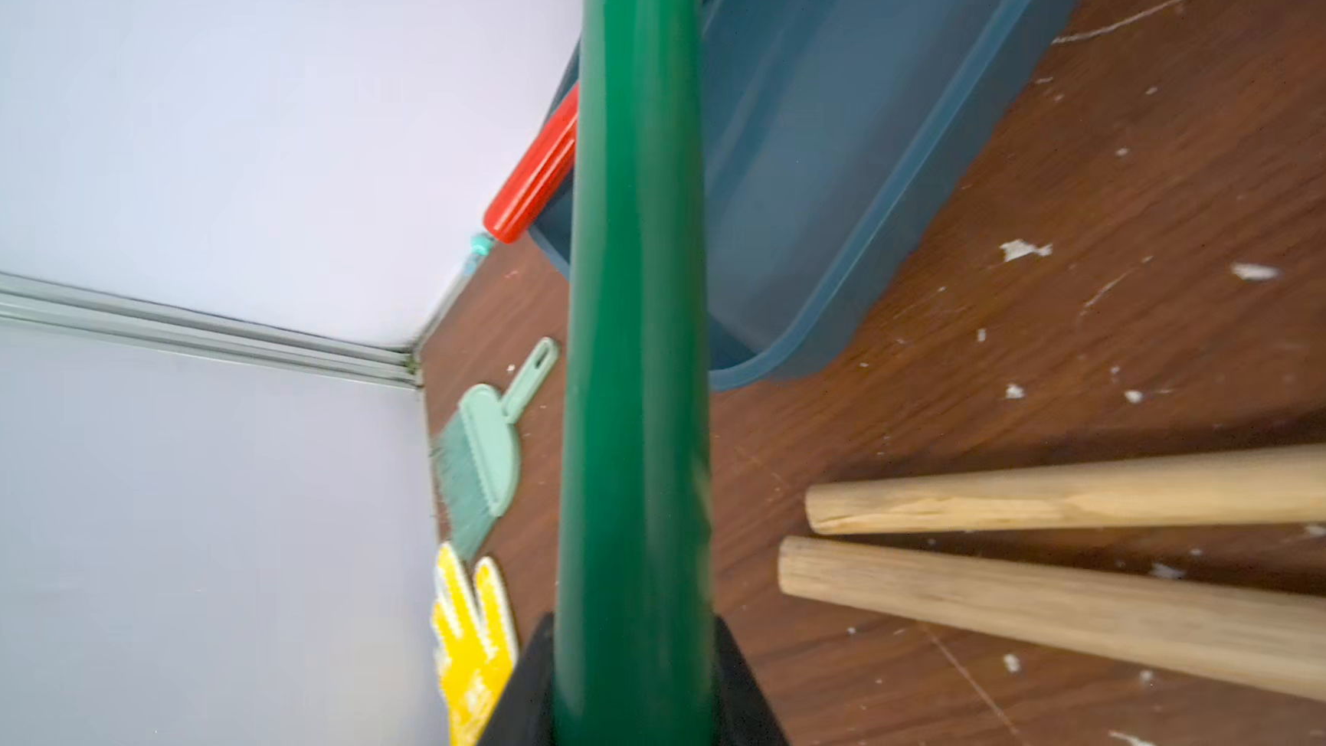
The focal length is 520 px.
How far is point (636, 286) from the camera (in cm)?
7.2
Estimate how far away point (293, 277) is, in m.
0.53
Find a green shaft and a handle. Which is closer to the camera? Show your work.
Green shaft: pixel (636, 642), depth ≈ 6.2 cm
Handle: pixel (534, 371), depth ≈ 41.8 cm
Comparison: 6.2 < 41.8
Closer: green shaft
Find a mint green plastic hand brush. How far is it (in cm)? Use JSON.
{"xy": [478, 447], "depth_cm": 45.2}
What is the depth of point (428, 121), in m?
0.45
